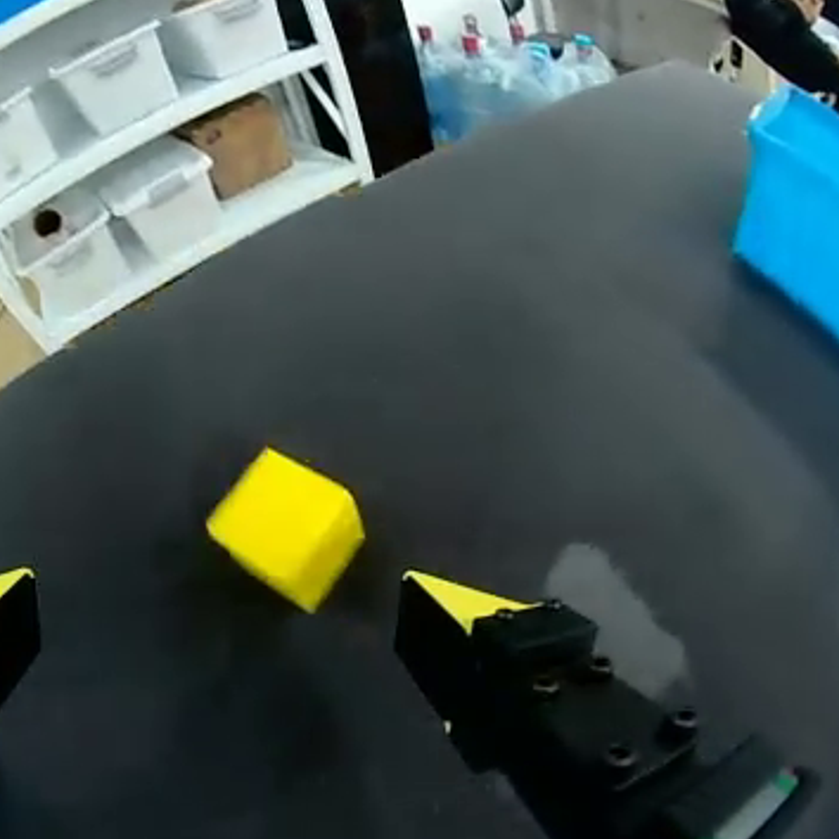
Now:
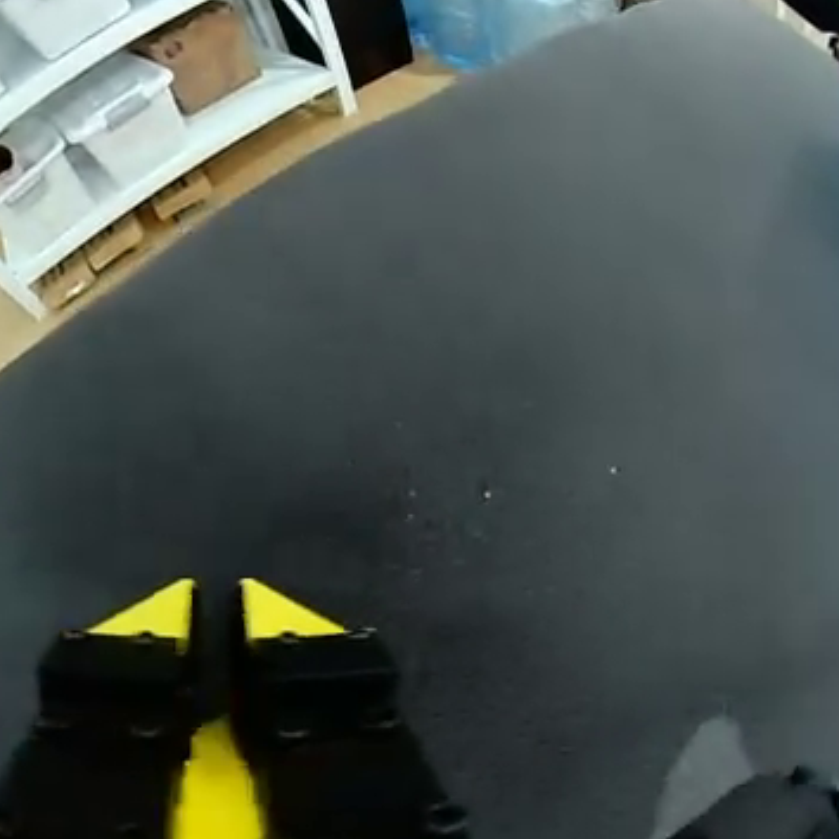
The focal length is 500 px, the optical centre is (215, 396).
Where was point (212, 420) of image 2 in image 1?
[222, 362]
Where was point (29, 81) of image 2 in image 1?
[83, 153]
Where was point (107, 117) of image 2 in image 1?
[150, 194]
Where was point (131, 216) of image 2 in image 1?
[163, 287]
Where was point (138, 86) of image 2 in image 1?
[180, 168]
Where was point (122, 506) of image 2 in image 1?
[159, 411]
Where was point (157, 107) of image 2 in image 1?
[196, 190]
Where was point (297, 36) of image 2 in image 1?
[327, 131]
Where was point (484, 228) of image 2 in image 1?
[407, 255]
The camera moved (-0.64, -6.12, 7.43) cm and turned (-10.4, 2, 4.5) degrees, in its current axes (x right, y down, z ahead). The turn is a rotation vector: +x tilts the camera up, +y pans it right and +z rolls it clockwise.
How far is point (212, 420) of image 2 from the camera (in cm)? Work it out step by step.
In image 1: (222, 362)
Lens distortion: small
With the camera's turn undone = (222, 362) rotated by (10.4, -2, -4.5) degrees = (198, 269)
Parallax in y = 269 − 420 = -151 px
Pixels from centre = 269 − 396 = -127 px
Depth = (focal length × move down − pixels from centre × move ahead) ÷ parallax = (500 × (-6.12) − (-127) × 7.43) ÷ (-151) = (-3060 − (-943.61)) ÷ (-151) = -2116.39 ÷ (-151) = 14.0 cm
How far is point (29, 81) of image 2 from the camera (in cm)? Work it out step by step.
In image 1: (83, 153)
Lens distortion: too large to triangulate
Depth ≈ 89.5 cm
